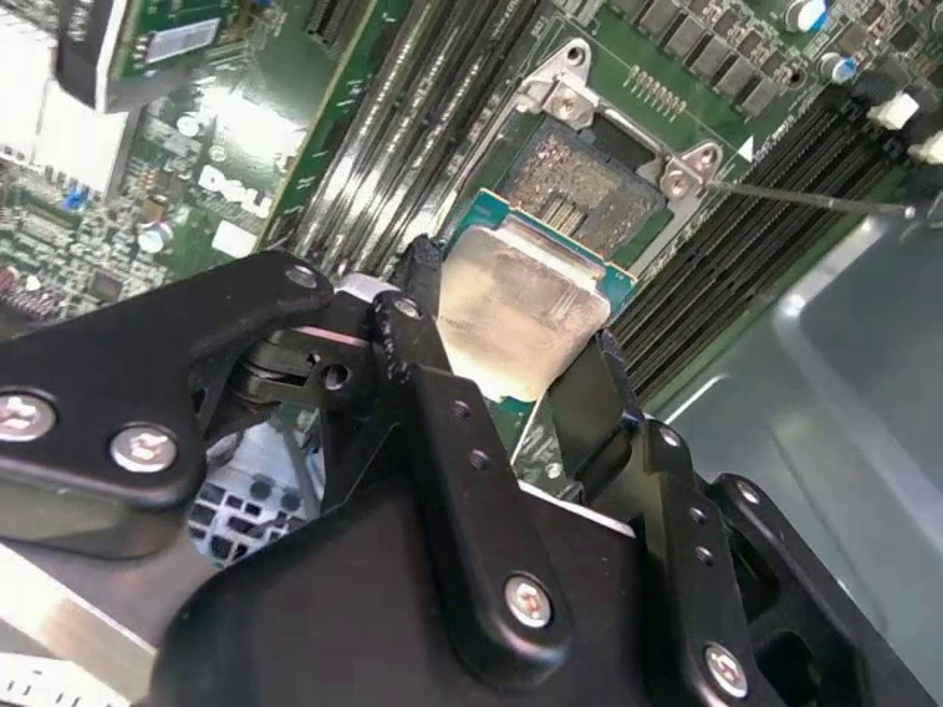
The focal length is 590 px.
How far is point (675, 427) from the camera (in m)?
0.246
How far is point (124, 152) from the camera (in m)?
0.191
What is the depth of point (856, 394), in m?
0.182
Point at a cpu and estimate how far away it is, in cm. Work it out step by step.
Location: (516, 310)
Edges: (440, 265), (581, 349)
Apparent span = √((581 − 440)² + (349 − 265)²) = 164 px
Real span ≈ 4.2 cm
Depth = focal length × real span ÷ apparent span = 590 × 4.2 ÷ 164 = 15.1 cm
